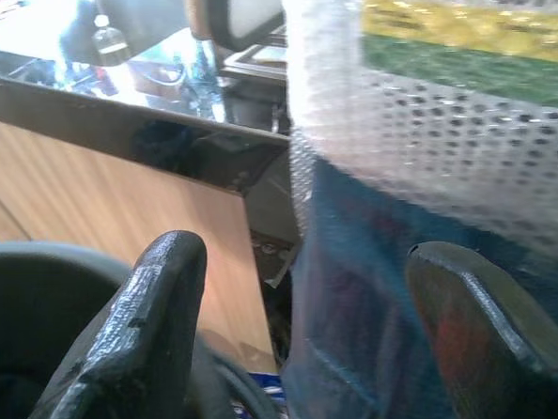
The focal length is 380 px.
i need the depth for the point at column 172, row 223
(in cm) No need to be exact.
61 cm.
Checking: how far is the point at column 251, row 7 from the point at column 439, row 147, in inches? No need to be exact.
9 in.
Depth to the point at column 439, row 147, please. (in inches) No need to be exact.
6 in.
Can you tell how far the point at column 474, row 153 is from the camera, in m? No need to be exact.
0.15 m.
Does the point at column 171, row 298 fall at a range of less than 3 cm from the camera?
No.
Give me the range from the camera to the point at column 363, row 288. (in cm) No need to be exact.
26 cm.
